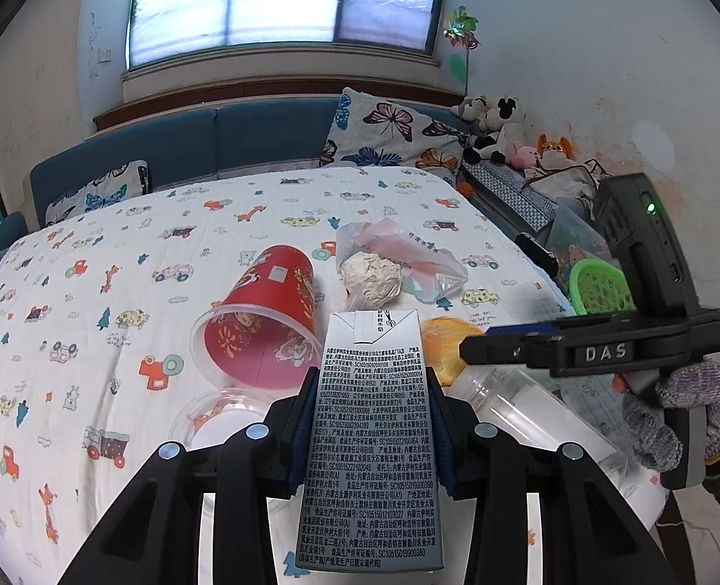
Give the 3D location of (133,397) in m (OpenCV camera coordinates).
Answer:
(-0.186, 0.084, 0.184)

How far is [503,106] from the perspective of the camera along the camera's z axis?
40.47 inches

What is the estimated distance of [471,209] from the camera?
1.542 feet

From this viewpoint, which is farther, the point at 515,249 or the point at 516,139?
the point at 516,139

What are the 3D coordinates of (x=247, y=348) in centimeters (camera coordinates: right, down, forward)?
(-8.9, 4.4, 22.6)

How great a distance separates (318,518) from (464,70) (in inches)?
71.01

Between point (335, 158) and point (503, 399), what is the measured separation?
3.604ft

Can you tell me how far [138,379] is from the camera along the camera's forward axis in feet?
0.646

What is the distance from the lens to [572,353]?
0.108 meters

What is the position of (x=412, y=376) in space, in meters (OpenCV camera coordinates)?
(0.020, 0.032, 0.110)

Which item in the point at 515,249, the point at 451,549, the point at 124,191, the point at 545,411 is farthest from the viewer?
the point at 124,191

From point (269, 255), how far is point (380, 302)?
0.100 metres

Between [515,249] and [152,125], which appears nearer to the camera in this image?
[515,249]

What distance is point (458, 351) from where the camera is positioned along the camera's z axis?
188mm

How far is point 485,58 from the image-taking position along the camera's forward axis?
3.744 ft

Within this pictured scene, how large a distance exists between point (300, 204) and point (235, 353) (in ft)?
0.888

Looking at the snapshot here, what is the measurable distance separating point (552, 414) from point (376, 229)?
21.0 cm

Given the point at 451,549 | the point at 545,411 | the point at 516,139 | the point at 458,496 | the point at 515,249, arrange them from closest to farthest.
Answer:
the point at 458,496
the point at 451,549
the point at 545,411
the point at 515,249
the point at 516,139

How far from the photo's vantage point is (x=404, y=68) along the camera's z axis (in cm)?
156.7

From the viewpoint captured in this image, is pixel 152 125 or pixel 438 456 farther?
pixel 152 125

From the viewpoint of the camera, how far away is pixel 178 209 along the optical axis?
1.293ft

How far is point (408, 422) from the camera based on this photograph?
0.310 ft

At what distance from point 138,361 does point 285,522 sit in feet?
0.600
